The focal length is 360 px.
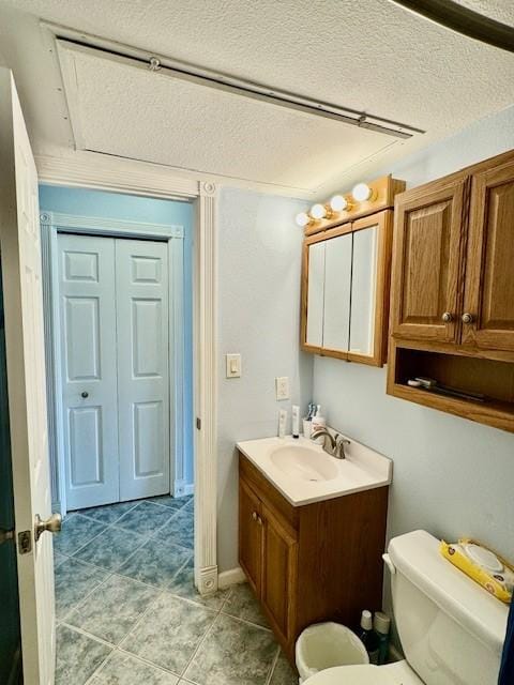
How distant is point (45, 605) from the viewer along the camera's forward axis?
1149mm

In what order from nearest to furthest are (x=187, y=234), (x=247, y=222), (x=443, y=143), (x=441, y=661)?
1. (x=441, y=661)
2. (x=443, y=143)
3. (x=247, y=222)
4. (x=187, y=234)

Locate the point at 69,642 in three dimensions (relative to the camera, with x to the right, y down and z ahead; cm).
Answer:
(-85, 136, 161)

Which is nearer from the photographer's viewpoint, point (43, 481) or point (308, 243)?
point (43, 481)

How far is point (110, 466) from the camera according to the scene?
2.75 meters

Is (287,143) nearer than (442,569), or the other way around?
(442,569)

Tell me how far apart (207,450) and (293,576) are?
716 millimetres

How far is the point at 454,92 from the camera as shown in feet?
3.41

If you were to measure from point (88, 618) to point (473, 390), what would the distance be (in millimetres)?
2028

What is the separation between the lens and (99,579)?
201cm

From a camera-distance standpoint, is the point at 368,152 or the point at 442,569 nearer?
the point at 442,569

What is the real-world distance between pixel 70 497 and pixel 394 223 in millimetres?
2821

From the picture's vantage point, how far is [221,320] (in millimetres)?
1854

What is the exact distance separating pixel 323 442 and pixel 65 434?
6.23 ft

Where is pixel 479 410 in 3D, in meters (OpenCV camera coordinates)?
(0.63, 0.19, 1.01)

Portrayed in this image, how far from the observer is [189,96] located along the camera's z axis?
1.08 m

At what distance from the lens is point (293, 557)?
1.41 metres

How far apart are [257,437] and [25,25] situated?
1797 mm

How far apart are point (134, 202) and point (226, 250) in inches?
46.6

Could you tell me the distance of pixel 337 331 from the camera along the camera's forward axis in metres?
1.73

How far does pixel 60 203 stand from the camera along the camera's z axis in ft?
7.84

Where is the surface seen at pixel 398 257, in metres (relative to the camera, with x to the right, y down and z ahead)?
(0.50, -0.30, 1.25)

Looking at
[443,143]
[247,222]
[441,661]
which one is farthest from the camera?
[247,222]
